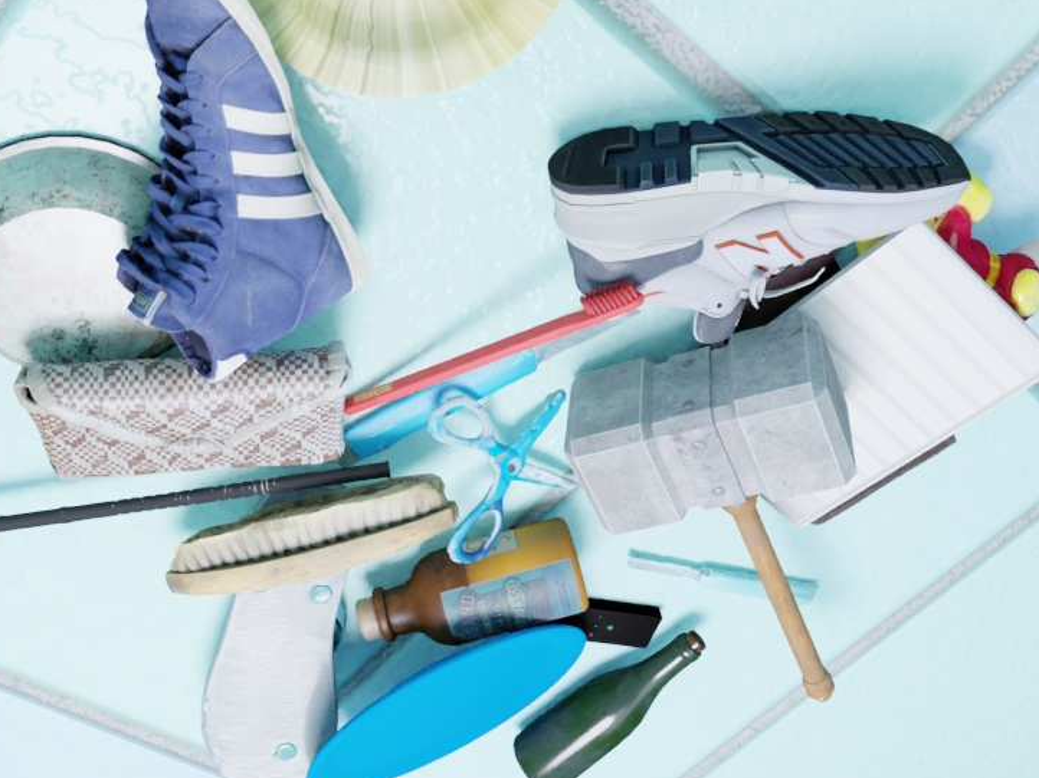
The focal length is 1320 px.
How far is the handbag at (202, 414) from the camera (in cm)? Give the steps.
Opposite edges: (16, 397), (349, 373)
Actual size across the line of sight ≈ 19.8 cm
Size in the image = √((349 - 16)² + (397 - 373)²) = 334 px
Distance from the camera = focal length × actual size / size in the image = 1320 × 19.8 / 334 = 78.3 cm
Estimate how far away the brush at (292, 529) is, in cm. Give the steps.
Opposite edges: (169, 569), (455, 505)
Actual size across the line of sight ≈ 18.8 cm
Size in the image = √((455 - 169)² + (569 - 505)²) = 293 px
Distance from the camera = focal length × actual size / size in the image = 1320 × 18.8 / 293 = 84.7 cm
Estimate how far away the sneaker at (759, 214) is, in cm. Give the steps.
Opposite edges: (554, 212), (970, 177)
Actual size across the line of sight ≈ 24.7 cm
Size in the image = √((970 - 554)² + (212 - 177)²) = 417 px
Distance from the camera = focal length × actual size / size in the image = 1320 × 24.7 / 417 = 78.2 cm
